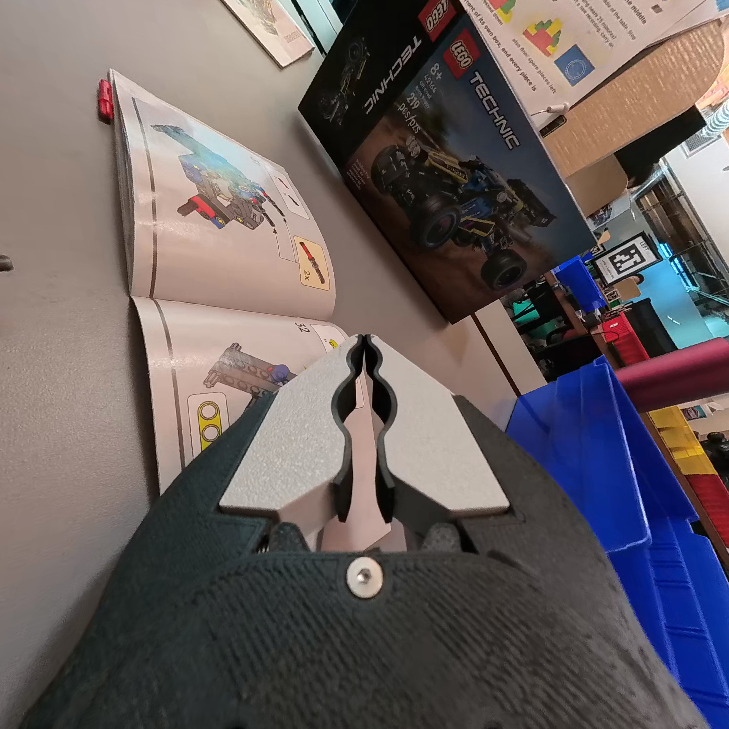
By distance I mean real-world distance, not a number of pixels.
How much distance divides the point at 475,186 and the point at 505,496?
10.59 inches

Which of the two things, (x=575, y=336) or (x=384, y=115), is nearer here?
(x=384, y=115)

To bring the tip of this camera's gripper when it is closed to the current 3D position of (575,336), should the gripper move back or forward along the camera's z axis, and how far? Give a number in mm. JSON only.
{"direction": "forward", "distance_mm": 1417}

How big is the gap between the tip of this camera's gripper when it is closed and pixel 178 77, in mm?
211

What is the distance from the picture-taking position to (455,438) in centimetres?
8.0

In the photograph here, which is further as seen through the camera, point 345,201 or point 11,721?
point 345,201

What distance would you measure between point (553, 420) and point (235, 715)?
0.309 metres

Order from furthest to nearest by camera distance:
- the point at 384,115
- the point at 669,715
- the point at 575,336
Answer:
the point at 575,336 > the point at 384,115 > the point at 669,715

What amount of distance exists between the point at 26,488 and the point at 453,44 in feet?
1.095

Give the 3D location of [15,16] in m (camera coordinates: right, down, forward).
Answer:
(-0.156, -0.155, 0.137)

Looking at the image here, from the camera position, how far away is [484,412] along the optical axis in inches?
12.33

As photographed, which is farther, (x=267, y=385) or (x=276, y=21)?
(x=276, y=21)

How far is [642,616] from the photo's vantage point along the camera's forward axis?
10.91 inches

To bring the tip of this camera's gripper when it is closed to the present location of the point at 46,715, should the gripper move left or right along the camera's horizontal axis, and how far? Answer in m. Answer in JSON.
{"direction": "left", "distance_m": 0.041}

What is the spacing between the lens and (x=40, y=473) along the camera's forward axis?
88 mm

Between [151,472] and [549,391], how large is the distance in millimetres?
375

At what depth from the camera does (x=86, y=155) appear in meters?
0.134

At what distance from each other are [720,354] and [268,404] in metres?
0.479

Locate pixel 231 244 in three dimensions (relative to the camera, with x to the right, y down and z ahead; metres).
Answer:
(-0.064, -0.058, 0.148)

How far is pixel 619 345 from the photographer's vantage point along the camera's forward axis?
4.507 ft

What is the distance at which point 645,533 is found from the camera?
0.132 m

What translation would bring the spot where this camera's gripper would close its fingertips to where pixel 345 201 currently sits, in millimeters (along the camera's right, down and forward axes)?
(-18, -138, 133)

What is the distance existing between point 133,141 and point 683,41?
46.3cm

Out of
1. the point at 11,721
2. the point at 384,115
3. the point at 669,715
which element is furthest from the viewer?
the point at 384,115

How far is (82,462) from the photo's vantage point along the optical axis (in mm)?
95

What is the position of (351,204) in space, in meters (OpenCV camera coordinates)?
(-0.012, -0.152, 0.290)

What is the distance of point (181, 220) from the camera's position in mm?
133
